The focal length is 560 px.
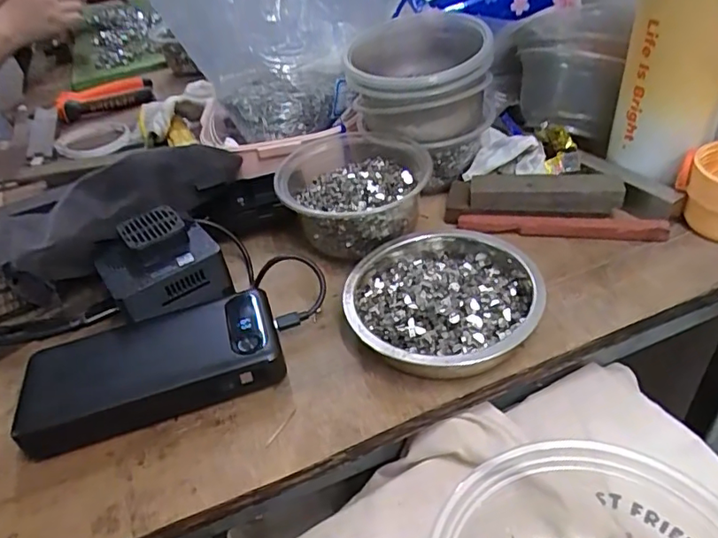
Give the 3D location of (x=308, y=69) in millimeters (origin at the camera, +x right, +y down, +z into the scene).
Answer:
(-47, -185, 516)

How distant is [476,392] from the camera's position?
32.6 cm

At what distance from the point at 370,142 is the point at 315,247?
0.102m

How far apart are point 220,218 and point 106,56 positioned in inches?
27.27

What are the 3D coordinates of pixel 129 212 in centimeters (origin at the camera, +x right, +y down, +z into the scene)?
(-17.4, -4.3, 42.3)

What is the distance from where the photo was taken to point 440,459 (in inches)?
12.94

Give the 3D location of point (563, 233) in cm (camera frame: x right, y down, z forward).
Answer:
(15.4, -2.7, 42.0)

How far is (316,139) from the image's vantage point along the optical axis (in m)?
0.469

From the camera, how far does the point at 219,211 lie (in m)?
0.475

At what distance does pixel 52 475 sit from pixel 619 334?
0.346 m

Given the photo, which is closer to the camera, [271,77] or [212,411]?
[212,411]

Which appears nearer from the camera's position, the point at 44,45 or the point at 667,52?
the point at 667,52

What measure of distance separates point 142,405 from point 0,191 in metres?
0.376

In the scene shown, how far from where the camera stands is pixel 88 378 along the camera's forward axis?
339mm

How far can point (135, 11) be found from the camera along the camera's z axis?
46.26 inches

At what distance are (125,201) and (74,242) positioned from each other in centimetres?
5.0

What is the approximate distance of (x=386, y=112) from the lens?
0.436m

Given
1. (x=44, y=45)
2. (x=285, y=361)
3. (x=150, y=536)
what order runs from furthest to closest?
(x=44, y=45)
(x=285, y=361)
(x=150, y=536)

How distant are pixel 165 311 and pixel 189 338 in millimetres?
41

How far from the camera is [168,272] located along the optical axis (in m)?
0.384

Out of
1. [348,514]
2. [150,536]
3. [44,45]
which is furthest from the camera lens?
[44,45]

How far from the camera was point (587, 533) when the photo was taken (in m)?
0.284
